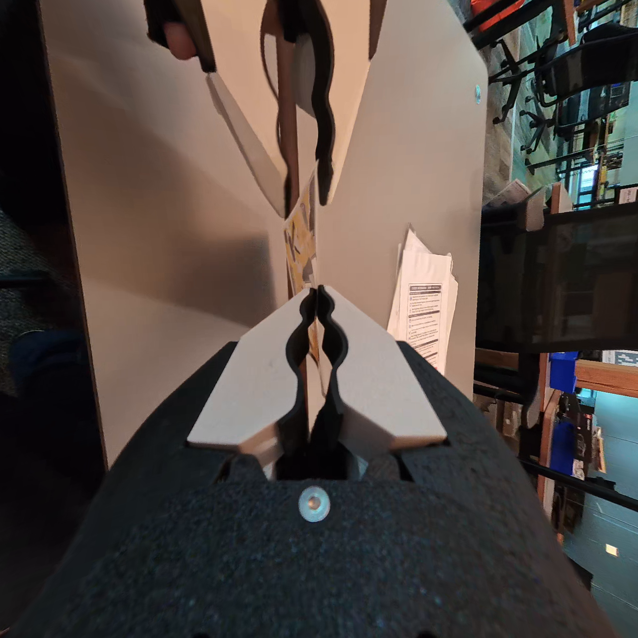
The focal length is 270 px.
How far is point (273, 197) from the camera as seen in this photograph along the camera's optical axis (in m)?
0.139

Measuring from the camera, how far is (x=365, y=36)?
4.53 inches

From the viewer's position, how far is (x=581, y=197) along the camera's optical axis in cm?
445.2

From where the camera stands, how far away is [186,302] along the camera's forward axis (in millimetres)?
208

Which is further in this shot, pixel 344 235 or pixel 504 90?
pixel 504 90

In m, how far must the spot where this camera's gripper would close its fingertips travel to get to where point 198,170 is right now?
0.147

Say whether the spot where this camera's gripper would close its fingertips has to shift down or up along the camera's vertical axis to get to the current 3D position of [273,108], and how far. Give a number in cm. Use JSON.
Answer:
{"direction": "up", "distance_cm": 7.4}

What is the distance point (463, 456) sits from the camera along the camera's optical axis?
6.1 cm

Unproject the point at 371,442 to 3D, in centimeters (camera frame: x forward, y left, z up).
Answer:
(6.6, -1.3, -3.1)

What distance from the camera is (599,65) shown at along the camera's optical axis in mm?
2143

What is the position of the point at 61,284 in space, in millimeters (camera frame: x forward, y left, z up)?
(651, 626, 84)

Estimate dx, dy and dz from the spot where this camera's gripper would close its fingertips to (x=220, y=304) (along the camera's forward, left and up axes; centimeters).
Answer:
(7.5, 8.2, -0.3)

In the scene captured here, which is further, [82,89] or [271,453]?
[82,89]

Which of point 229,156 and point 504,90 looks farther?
point 504,90

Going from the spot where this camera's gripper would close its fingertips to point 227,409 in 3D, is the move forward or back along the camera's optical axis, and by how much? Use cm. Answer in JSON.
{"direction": "back", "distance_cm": 8.1}

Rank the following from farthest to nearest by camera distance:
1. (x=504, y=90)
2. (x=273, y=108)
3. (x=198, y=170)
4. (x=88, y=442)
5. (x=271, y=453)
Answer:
1. (x=504, y=90)
2. (x=88, y=442)
3. (x=198, y=170)
4. (x=273, y=108)
5. (x=271, y=453)

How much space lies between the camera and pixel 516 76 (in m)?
2.477

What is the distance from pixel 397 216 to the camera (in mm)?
402

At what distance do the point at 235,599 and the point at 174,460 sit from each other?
3.1cm

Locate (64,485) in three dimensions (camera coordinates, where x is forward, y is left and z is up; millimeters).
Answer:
(267, 254, -166)

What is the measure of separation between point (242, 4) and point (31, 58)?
0.303 metres

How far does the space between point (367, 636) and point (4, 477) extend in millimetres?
361

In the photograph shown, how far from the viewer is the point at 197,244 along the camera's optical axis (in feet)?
0.692

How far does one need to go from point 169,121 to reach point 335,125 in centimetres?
14.1

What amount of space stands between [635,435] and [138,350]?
14.675ft

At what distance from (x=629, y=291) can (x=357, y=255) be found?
3.166ft

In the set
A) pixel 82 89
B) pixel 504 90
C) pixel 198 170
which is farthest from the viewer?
pixel 504 90
